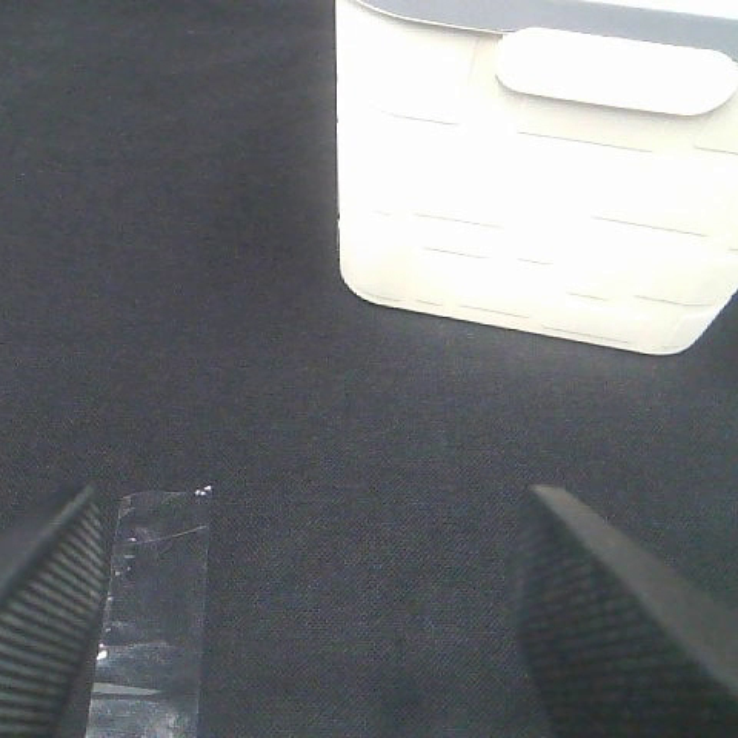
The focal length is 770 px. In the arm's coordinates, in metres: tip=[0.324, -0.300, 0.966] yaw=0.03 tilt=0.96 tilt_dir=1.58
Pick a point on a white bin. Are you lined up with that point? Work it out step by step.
White bin: pixel (540, 202)
Where the gripper would land if it went straight down: below the picture
Gap right in the picture: about 0.117 m
Gap up in the picture: about 0.210 m
Picture right, in the arm's axes = (cos(yaw), sin(yaw)) = (cos(0.03), sin(0.03)) = (1.000, 0.030)
Picture up, in the arm's axes = (-sin(yaw), cos(yaw)) = (-0.030, 1.000)
Move = gap right * picture right + gap up * picture up = 0.117 * (1.000, 0.030) + 0.210 * (-0.030, 1.000) = (0.111, 0.214) m
Target = tip + move = (0.324, -0.300) + (0.111, 0.214) = (0.435, -0.086) m
Distance to move = sqrt(0.111^2 + 0.214^2) = 0.241 m
Lined up (within 0.02 m)? 0.241 >= 0.02, so no
